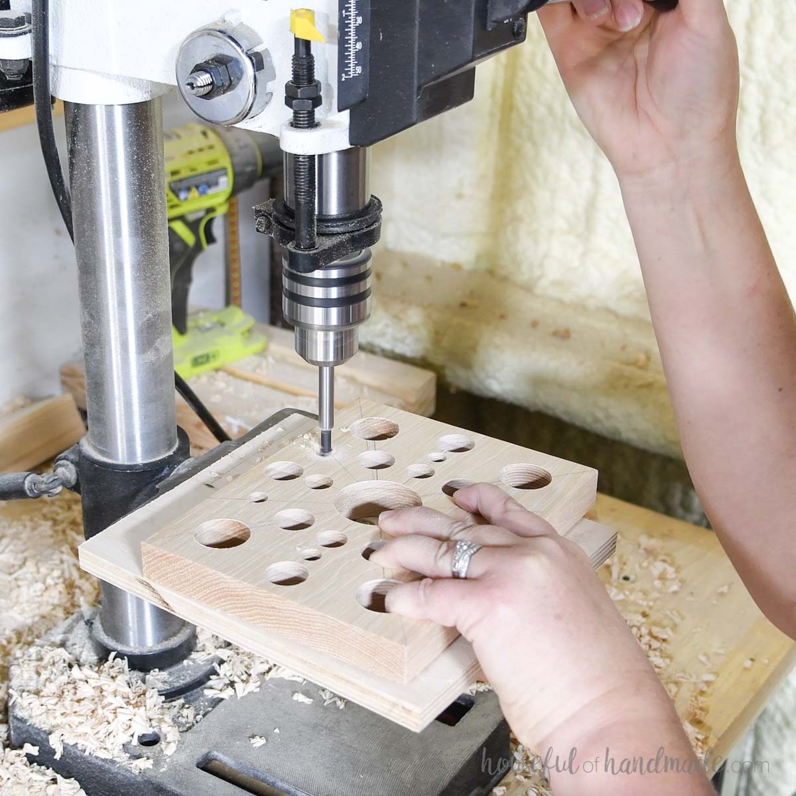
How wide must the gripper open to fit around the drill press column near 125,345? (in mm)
53 millimetres
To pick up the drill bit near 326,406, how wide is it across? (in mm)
10 millimetres
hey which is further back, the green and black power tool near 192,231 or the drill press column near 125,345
the green and black power tool
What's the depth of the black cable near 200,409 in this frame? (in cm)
118.5 centimetres
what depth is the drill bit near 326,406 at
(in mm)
1018 millimetres
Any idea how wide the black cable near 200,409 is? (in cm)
0.8 centimetres
